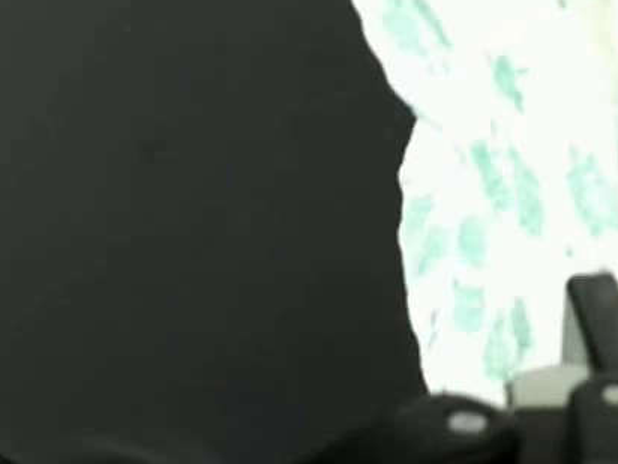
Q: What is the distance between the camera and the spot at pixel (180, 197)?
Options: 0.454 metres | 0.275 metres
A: 0.454 metres
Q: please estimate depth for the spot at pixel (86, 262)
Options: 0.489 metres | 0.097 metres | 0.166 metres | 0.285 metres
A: 0.489 metres
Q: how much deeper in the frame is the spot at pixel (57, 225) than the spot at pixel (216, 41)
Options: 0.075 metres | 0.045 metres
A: 0.075 metres
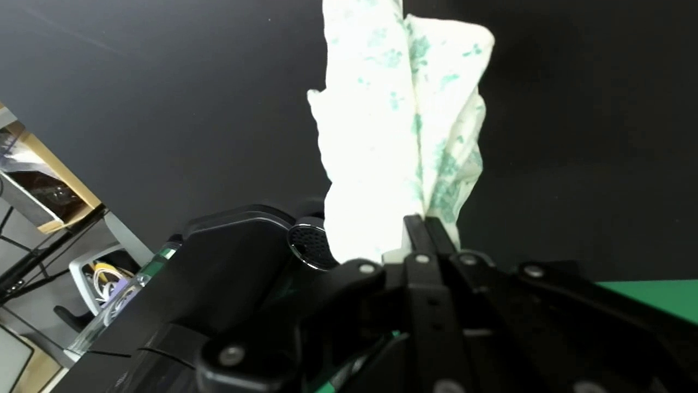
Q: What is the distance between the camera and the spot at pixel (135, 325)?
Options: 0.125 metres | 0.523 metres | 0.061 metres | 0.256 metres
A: 0.523 metres
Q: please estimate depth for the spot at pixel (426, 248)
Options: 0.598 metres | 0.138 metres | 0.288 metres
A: 0.138 metres
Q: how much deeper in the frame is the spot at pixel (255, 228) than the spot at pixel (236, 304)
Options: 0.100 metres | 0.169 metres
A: 0.100 metres
